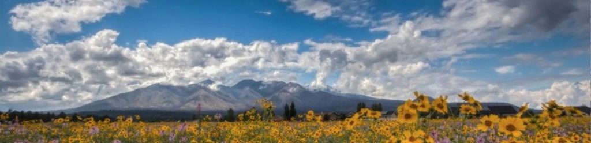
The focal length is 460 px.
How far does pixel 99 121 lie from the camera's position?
40.4 feet

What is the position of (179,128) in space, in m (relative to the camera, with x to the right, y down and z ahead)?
(-2.71, 1.34, 10.74)

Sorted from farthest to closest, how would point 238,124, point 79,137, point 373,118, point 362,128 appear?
point 362,128 > point 238,124 > point 79,137 > point 373,118

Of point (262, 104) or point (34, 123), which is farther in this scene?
point (34, 123)

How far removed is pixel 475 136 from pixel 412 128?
4.51 meters

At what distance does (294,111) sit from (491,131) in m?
51.2

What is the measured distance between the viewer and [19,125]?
16531mm

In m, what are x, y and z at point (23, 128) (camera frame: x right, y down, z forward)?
(-9.16, 1.93, 15.51)

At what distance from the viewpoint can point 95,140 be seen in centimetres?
1169

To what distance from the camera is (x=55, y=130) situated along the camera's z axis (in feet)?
46.2

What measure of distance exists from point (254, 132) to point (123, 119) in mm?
4792

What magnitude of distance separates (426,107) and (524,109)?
1086mm

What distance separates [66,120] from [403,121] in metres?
12.0

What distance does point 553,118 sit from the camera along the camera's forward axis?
4.98 metres

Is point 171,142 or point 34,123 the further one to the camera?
point 34,123

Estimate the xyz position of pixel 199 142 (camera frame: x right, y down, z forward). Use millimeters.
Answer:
(-1843, 1364, 8883)

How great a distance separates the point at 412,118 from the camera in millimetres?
4891

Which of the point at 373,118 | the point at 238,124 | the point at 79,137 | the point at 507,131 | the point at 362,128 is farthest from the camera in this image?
the point at 362,128

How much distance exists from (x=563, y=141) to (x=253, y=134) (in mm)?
6313

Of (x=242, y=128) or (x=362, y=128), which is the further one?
(x=362, y=128)

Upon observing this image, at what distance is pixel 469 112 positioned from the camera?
16.7ft

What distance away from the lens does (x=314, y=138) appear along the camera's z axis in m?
9.77

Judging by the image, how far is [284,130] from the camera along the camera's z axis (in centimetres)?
1166
